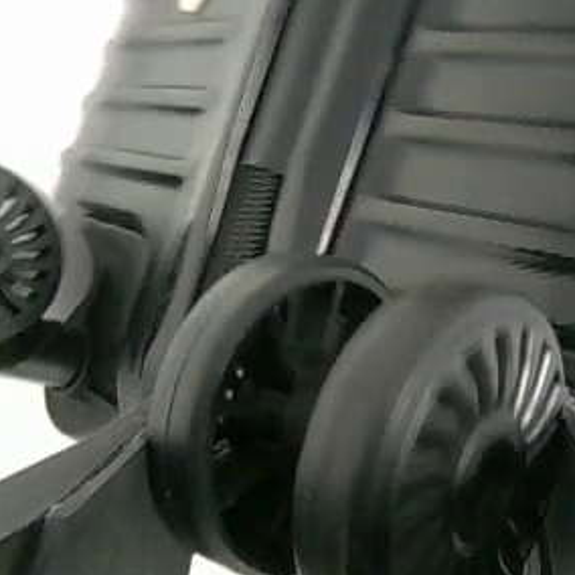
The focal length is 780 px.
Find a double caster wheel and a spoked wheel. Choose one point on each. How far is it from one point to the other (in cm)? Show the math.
Double caster wheel: pixel (351, 436), depth ≈ 10.1 cm
Spoked wheel: pixel (252, 351), depth ≈ 11.8 cm
Offset in the image plane ≈ 1.9 cm
Depth offset = 11.8 - 10.1 = 1.7 cm
Total distance = √(offset in the image plane² + depth offset²) = √(1.9² + 1.7²) = 2.5 cm
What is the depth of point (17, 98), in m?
0.254
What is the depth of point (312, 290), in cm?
12.1
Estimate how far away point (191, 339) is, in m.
0.114
